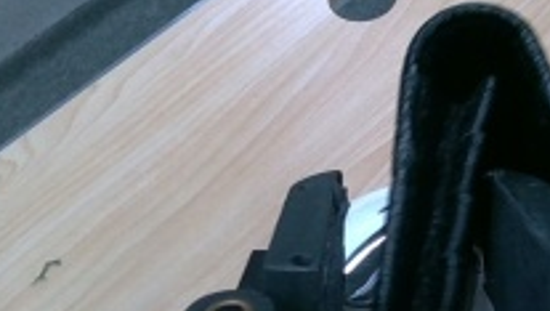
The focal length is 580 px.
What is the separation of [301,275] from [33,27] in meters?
1.43

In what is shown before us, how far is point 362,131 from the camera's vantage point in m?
0.35

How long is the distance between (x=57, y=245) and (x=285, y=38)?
0.20 metres

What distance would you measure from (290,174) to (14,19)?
1.24 meters

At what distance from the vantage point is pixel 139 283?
33.6 cm

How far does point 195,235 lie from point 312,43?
15.2cm

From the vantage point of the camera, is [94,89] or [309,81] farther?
[94,89]

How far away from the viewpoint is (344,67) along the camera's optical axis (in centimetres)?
38.2

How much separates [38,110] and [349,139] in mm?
1035

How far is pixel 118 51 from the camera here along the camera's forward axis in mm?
1284

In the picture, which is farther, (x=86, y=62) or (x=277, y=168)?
(x=86, y=62)

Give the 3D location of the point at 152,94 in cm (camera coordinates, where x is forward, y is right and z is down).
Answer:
(40.5, -8.0, -4.0)

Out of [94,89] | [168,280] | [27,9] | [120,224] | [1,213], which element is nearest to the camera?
[168,280]

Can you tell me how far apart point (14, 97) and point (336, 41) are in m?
1.05

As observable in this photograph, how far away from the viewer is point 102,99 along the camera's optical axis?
1.354ft

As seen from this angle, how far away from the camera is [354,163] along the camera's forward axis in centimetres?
34.4

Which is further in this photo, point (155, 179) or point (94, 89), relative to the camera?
point (94, 89)

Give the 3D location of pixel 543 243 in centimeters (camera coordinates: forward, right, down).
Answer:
(7.4, 3.7, 1.2)

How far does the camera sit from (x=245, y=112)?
0.38 m

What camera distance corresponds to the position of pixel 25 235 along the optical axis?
1.214ft

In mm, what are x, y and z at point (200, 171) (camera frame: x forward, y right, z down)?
(365, -44, 10)

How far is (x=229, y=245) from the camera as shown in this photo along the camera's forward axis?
335mm

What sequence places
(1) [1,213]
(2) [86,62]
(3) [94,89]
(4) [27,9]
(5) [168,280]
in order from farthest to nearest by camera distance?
1. (4) [27,9]
2. (2) [86,62]
3. (3) [94,89]
4. (1) [1,213]
5. (5) [168,280]
